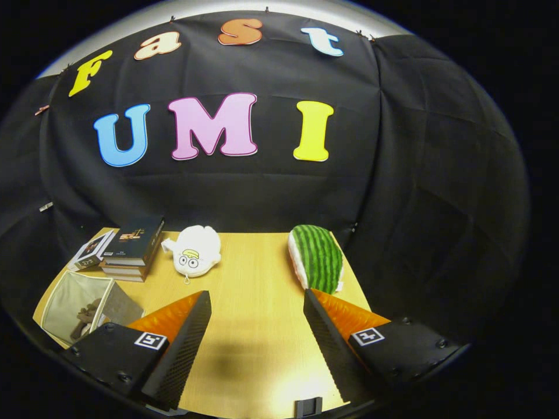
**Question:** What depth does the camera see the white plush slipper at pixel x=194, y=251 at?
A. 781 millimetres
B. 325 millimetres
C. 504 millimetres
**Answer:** C. 504 millimetres

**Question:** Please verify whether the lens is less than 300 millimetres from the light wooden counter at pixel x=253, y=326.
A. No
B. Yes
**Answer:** A. No

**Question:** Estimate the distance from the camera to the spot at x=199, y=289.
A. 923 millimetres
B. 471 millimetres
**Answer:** B. 471 millimetres

